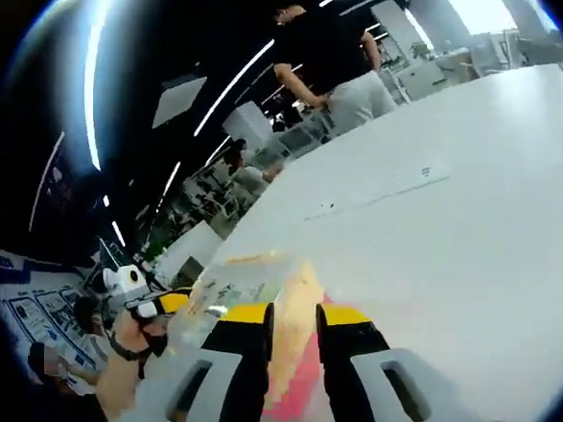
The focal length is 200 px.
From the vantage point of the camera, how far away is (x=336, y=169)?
1.878ft

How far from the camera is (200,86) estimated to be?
2996 millimetres

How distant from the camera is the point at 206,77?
2857 mm

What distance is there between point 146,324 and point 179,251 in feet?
6.17

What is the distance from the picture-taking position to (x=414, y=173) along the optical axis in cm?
29.9

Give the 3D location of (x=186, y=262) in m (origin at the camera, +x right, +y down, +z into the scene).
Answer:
(-0.966, 0.515, 1.845)

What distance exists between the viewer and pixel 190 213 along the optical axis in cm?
506.7

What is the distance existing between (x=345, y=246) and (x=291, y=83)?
3.367ft

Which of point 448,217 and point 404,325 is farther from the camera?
point 448,217

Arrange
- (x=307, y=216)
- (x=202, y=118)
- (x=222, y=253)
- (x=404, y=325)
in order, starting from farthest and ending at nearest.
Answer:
(x=202, y=118) → (x=222, y=253) → (x=307, y=216) → (x=404, y=325)

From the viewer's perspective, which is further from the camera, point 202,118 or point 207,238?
point 202,118

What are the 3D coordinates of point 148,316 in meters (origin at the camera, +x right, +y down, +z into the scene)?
(-0.224, 0.172, 0.248)

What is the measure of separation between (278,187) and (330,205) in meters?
0.47

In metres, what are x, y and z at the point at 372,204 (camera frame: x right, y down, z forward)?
(0.156, -0.011, 0.323)

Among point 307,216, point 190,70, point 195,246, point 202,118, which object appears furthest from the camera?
point 202,118

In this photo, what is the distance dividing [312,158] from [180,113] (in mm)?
3703

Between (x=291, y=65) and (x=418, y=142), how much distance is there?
92.6 centimetres

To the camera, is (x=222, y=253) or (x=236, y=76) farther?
(x=236, y=76)

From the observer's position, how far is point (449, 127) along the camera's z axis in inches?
12.25

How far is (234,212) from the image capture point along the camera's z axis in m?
3.96

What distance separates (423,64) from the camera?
1659 millimetres

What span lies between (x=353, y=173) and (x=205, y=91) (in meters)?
4.30

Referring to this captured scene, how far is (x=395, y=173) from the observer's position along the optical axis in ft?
1.13
